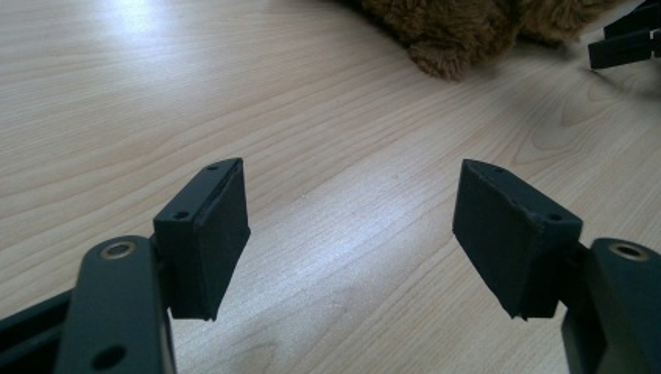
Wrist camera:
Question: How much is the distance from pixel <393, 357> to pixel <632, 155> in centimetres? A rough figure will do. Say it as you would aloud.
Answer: twenty-three centimetres

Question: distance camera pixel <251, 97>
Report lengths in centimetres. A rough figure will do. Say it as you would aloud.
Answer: twenty-two centimetres

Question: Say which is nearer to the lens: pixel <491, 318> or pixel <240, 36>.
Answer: pixel <491, 318>

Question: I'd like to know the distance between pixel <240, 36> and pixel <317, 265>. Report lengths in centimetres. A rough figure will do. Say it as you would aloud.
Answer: twenty centimetres

